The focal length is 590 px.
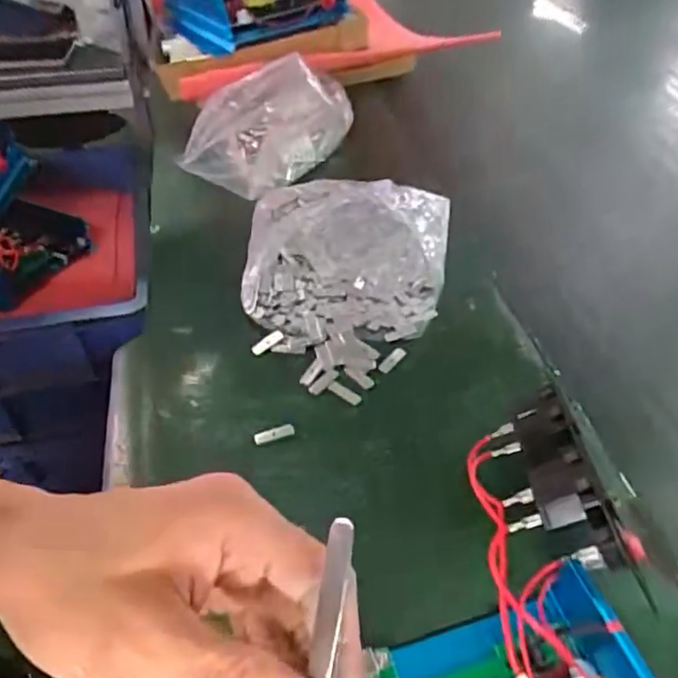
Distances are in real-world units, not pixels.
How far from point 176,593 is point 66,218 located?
682 millimetres

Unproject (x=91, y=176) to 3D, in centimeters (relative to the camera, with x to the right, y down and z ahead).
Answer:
(-37.5, -24.6, 89.9)

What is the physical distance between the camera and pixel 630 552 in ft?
0.86

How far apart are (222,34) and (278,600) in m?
0.57

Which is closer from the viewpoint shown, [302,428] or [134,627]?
[134,627]

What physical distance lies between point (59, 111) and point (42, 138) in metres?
0.06

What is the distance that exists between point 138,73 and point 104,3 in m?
0.09

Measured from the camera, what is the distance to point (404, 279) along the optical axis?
48.9 centimetres

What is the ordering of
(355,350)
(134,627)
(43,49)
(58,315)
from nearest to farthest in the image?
(134,627) < (355,350) < (58,315) < (43,49)

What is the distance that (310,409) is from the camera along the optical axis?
393 mm

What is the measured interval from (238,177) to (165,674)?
0.45m

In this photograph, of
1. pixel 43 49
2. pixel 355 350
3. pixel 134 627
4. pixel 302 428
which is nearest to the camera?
pixel 134 627

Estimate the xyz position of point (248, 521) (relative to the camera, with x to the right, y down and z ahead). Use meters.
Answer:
(-0.029, 0.060, 0.194)

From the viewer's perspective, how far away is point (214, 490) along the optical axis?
19.8cm

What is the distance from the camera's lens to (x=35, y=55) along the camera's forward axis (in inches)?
32.54

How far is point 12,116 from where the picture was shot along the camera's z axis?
83.4 cm

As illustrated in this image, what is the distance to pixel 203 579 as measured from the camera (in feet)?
0.61

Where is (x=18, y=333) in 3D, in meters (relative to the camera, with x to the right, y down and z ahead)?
(-0.356, -0.006, 0.658)

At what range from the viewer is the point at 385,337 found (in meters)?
0.44

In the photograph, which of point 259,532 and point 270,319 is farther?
point 270,319

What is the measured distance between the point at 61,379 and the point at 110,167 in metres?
0.38

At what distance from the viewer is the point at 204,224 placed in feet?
1.94

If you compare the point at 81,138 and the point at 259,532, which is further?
the point at 81,138
